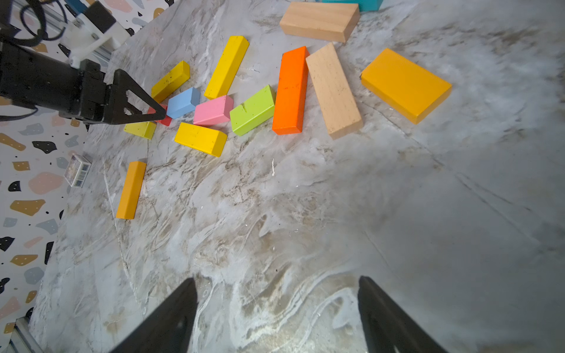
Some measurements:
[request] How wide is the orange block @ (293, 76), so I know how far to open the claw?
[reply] 3 cm
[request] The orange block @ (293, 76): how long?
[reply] 9 cm
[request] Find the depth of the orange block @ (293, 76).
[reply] 21 cm
